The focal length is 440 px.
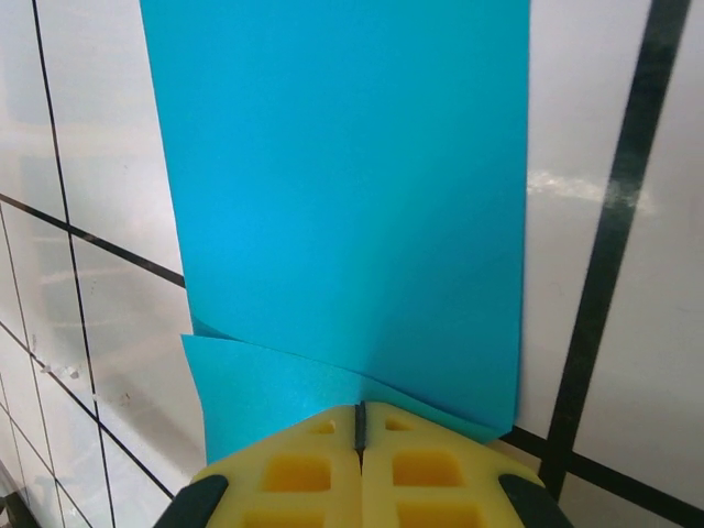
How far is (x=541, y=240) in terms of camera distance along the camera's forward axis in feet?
0.214

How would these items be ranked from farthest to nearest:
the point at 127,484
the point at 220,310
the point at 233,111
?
the point at 127,484 > the point at 220,310 > the point at 233,111

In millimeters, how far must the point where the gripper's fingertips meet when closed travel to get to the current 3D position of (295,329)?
27

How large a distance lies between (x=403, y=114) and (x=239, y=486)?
0.064 metres

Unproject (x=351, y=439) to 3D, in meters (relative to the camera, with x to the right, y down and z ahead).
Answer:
(0.000, 0.029, 0.074)

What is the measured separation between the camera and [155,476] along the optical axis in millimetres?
184

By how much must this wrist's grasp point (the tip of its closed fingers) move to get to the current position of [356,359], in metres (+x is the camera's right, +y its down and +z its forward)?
(-0.001, -0.015, 0.000)

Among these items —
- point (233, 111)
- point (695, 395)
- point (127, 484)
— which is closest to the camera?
point (695, 395)

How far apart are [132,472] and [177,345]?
100mm

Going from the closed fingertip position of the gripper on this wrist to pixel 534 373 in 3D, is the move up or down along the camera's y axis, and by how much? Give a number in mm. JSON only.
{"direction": "up", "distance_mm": 17}

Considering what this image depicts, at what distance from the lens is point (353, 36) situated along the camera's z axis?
76mm

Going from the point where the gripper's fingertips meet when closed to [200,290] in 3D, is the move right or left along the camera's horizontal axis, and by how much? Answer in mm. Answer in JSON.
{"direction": "left", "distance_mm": 46}

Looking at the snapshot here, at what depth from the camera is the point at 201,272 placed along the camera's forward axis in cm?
12.4

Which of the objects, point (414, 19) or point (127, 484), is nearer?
point (414, 19)

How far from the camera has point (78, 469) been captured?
0.262 metres

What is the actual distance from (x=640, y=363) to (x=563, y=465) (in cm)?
2.2

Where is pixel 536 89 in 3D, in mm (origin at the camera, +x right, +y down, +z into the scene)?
(26, -25, 61)

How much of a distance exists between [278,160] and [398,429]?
6.1 centimetres

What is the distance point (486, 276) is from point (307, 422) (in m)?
0.042

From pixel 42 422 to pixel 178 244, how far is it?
257mm

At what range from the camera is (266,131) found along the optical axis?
3.76 inches

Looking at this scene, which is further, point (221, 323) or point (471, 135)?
point (221, 323)

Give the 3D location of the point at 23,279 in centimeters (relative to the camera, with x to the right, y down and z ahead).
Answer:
(-18.9, 0.6, 24.7)

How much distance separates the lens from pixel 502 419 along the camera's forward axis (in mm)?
75

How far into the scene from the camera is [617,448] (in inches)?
2.55

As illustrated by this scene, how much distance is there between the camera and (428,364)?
0.082m

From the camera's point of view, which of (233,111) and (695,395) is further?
(233,111)
